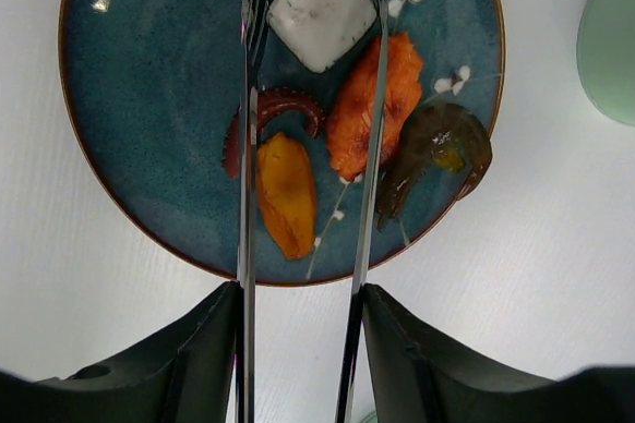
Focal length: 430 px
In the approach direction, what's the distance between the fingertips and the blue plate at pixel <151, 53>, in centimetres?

approx. 12.6 centimeters

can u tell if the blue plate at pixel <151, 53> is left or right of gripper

left

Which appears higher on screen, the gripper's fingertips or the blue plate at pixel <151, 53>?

the blue plate at pixel <151, 53>

